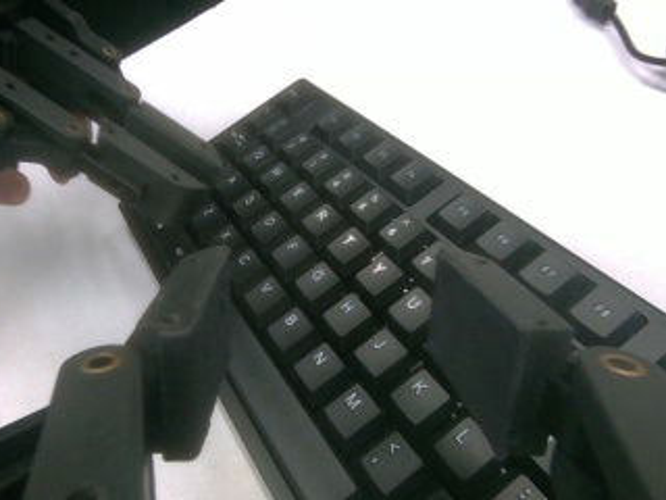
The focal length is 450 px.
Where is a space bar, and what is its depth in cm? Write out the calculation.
Location: (311, 467)
Edges: (260, 435), (303, 406)
Size in pixels = √((303 - 260)² + (435 - 406)²) = 52 px
Physical size ≈ 1.7 cm
Depth = focal length · physical size / size in pixels = 450 · 1.7 / 52 = 14.7 cm
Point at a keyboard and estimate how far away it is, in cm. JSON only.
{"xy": [336, 211], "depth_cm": 19.7}
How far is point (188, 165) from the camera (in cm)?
18.3
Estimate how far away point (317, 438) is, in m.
0.14
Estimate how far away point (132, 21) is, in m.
0.41
